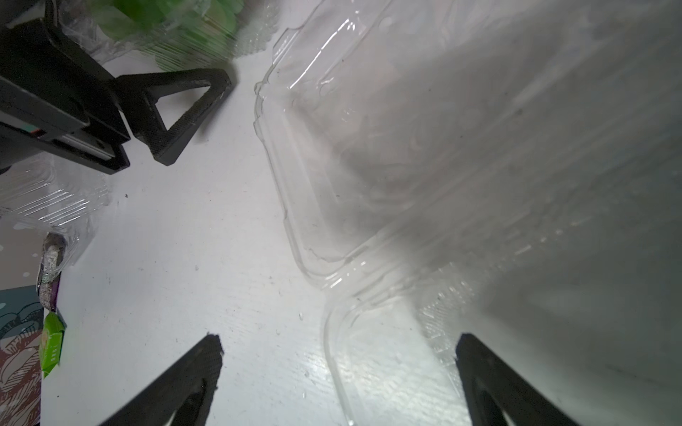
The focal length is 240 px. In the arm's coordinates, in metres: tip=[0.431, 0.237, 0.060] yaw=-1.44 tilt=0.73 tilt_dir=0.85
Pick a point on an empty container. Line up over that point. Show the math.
Empty container: pixel (369, 154)
Spot straight below the gripper: (380, 313)
Gap right in the image ≈ -0.005 m
Gap up in the image ≈ 0.083 m
Image right, in the arm's axes = (cos(yaw), sin(yaw)) = (cos(-1.44), sin(-1.44)) = (0.130, -0.991)
Image up, in the arm's axes = (-sin(yaw), cos(yaw)) = (0.991, 0.130)
Move = gap right × image right + gap up × image up = -0.005 × (0.130, -0.991) + 0.083 × (0.991, 0.130) = (0.082, 0.016) m
New position = tip + move = (0.431, 0.237) + (0.082, 0.016) = (0.513, 0.253) m
Length of the move = √(0.082² + 0.016²) = 0.084 m
Lined up to begin with (within 0.02 m)? 0.084 ≥ 0.02, so no
